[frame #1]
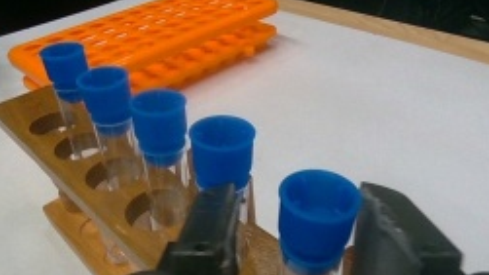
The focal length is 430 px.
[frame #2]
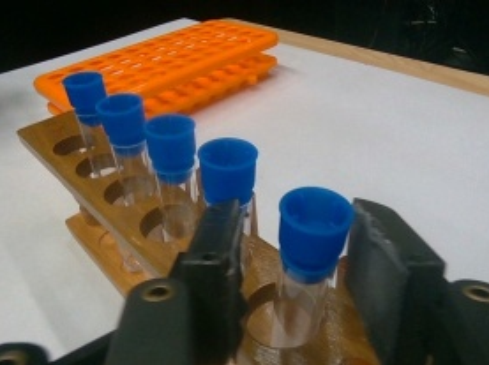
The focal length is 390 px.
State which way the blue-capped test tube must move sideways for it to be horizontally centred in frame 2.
right
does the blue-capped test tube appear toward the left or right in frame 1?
left
